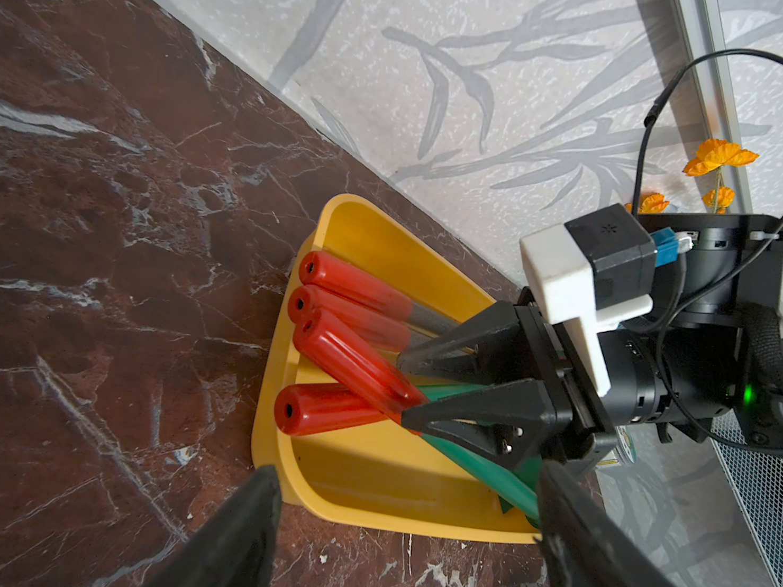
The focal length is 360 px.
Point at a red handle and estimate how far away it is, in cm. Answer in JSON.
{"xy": [313, 408], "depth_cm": 18.9}
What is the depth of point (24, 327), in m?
0.192
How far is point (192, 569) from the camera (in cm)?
6.2
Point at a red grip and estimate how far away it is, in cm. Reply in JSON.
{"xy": [324, 272], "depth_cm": 23.6}
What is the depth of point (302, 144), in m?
0.417
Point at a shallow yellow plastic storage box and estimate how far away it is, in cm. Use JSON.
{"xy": [366, 476], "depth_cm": 30.9}
